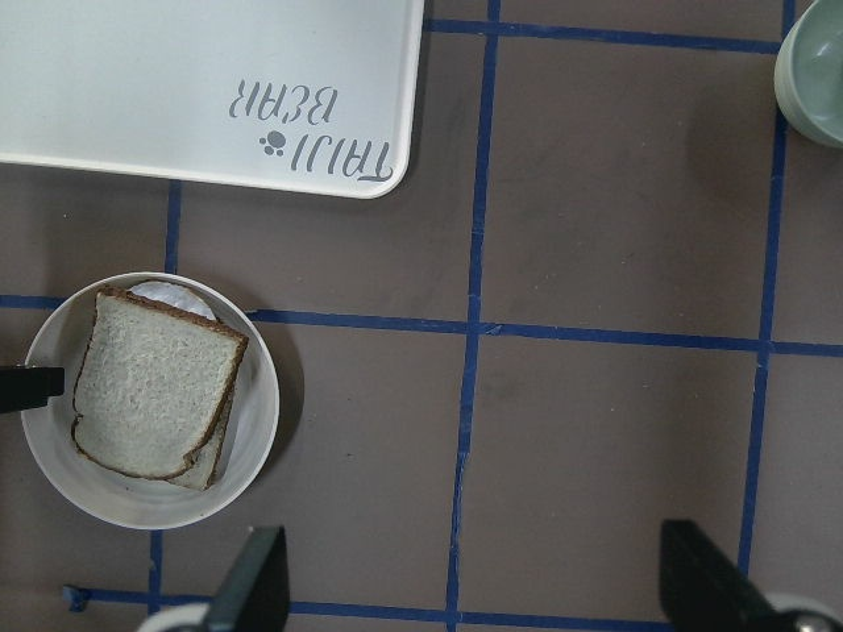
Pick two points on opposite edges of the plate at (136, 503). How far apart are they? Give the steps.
Real size ≈ 20.0 cm
Edges: (150, 273), (150, 528)
Apparent size = 528 - 273 = 255 px
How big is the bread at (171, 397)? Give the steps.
Real size ≈ 10.7 cm
Edges: (82, 368), (222, 414)
Apparent size = sqrt((222 - 82)^2 + (414 - 368)^2) = 147 px
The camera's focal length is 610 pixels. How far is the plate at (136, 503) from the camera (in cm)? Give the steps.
Depth = focal length * real size / apparent size = 610 * 20.0 / 255 = 47.8 cm
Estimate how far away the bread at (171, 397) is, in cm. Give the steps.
Depth = focal length * real size / apparent size = 610 * 10.7 / 147 = 44.4 cm
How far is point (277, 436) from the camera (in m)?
0.50
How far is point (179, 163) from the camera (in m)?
0.49
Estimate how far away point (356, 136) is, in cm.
48.6
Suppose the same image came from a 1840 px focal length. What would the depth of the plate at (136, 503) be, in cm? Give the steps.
Depth = focal length * real size / apparent size = 1840 * 20.0 / 255 = 144.3 cm
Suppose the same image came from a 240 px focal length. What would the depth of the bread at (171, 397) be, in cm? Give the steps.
Depth = focal length * real size / apparent size = 240 * 10.7 / 147 = 17.5 cm
